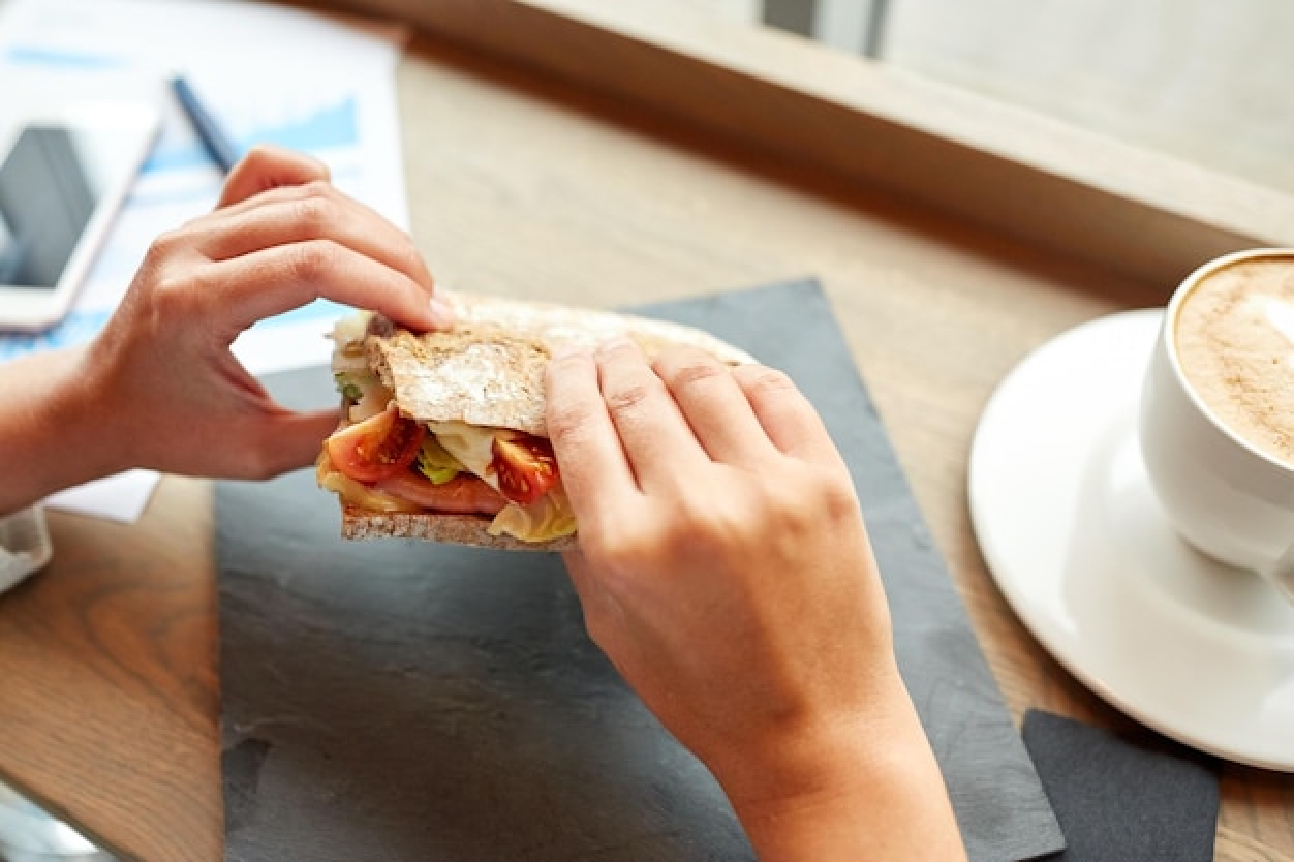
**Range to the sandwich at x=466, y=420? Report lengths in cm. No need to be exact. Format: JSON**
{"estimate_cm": 58}

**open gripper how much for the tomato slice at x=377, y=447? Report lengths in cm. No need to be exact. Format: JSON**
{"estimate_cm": 2}

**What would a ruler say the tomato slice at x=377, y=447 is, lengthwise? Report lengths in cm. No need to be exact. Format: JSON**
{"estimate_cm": 3}

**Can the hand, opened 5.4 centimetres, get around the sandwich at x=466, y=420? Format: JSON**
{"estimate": false}

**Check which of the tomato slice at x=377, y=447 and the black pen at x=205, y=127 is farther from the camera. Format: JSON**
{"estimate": "black pen"}

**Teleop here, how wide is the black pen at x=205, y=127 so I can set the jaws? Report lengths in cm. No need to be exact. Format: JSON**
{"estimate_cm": 1}

